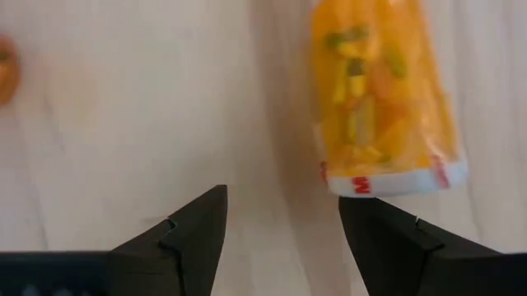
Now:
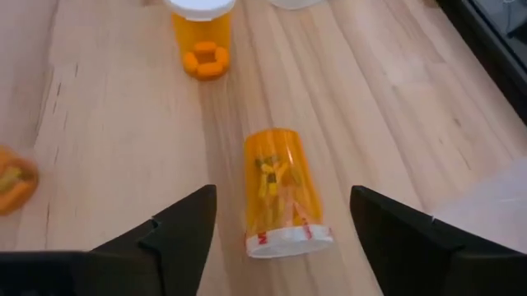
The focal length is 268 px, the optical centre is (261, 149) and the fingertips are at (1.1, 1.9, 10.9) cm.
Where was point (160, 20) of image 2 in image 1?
out of view
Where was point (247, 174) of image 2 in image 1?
[316, 59]
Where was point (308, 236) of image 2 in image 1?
[442, 184]
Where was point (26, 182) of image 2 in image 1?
[3, 64]
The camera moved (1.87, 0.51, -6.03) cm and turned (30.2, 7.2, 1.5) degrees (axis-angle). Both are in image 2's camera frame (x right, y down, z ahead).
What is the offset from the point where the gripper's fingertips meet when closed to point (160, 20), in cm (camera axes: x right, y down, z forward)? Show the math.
Same point in image 1: out of view, so can't triangulate
Depth by eye ≈ 24.0 cm
Right of the camera = (x - centre x) × depth / focal length = (160 - 261) × 24.0 / 268 = -9.0 cm
Down from the camera = (y - centre y) × depth / focal length = (20 - 149) × 24.0 / 268 = -11.6 cm
From the fingertips = (right, down, depth) - fingertips = (-9.0, -11.6, 24.0) - (1.1, 1.9, 10.9) = (-10.1, -13.5, 13.1) cm
Would the fingertips close on that exact spot? no
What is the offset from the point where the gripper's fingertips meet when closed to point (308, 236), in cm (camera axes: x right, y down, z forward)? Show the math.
Same point in image 1: (442, 184)
Lens distortion: small
With the camera's turn undone = (442, 184) rotated by (-30.2, -7.2, -1.5) degrees = (434, 339)
Disparity in x = 434 - 308 = 126 px
Pixels from centre = 434 - 261 = 173 px
Depth = (focal length × move right - pixels from centre × move ahead) / disparity = (268 × 1.87 - 173 × (-6.03)) / 126 = (501.16 - (-1043.19)) / 126 = 1544.35 / 126 = 12.3 cm
Right of the camera = (x - centre x) × depth / focal length = (308 - 261) × 12.3 / 268 = 2.2 cm
Down from the camera = (y - centre y) × depth / focal length = (236 - 149) × 12.3 / 268 = 4.0 cm
From the fingertips = (right, down, depth) - fingertips = (2.2, 4.0, 12.3) - (1.1, 1.9, 10.9) = (1.1, 2.1, 1.4) cm
Would the fingertips close on that exact spot? no
